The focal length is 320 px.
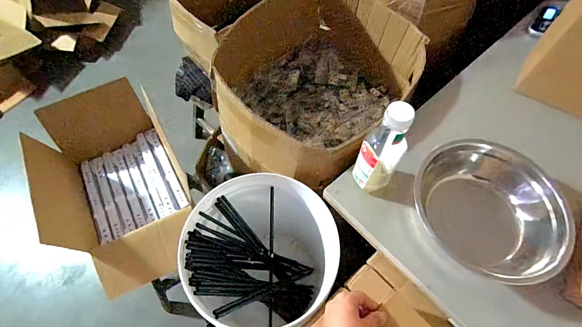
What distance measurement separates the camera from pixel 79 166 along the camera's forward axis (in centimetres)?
90.7

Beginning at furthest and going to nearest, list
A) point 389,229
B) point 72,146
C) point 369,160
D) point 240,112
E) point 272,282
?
1. point 72,146
2. point 272,282
3. point 240,112
4. point 389,229
5. point 369,160

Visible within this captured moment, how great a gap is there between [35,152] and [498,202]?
0.994 metres

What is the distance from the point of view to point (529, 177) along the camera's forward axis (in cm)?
57.8

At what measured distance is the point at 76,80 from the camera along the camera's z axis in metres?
1.961

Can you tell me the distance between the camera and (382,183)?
0.616 meters

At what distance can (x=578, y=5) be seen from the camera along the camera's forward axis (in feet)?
2.218

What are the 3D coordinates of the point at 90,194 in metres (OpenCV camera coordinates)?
(-0.540, 0.083, 0.887)

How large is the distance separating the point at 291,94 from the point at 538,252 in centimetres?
71.5

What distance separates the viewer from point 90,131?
908mm

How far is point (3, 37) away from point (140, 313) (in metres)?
1.608

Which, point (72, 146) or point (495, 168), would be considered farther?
point (72, 146)

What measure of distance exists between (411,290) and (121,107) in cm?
87.1

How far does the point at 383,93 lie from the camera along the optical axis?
3.293 ft

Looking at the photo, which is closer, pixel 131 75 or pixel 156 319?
pixel 156 319

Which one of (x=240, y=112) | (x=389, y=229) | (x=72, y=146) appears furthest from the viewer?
(x=72, y=146)

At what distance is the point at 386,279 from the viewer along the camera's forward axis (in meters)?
0.595

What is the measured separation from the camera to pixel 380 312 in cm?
50.0

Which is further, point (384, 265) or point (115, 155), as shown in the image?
point (115, 155)

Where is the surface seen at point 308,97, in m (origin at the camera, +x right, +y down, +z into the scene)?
(0.056, -0.208, 1.009)

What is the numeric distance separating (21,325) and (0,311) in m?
0.162

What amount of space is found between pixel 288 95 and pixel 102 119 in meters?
0.536

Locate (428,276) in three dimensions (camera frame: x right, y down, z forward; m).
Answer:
(0.247, 0.201, 0.582)
